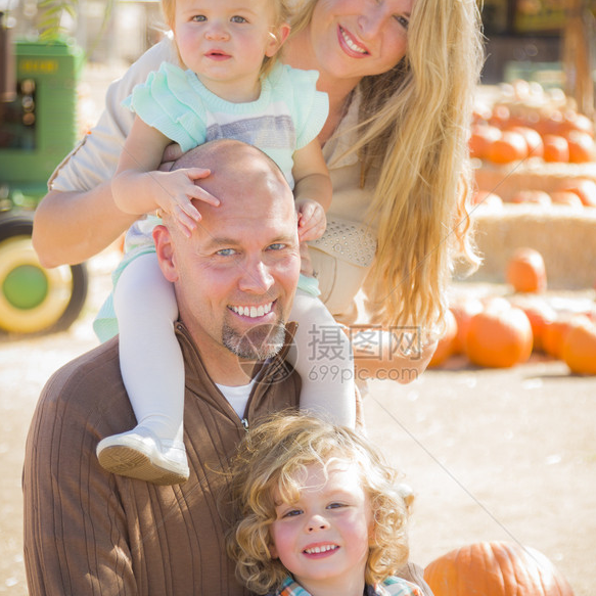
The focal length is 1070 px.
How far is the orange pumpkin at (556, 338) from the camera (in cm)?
764.1
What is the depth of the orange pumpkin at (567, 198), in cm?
1176.6
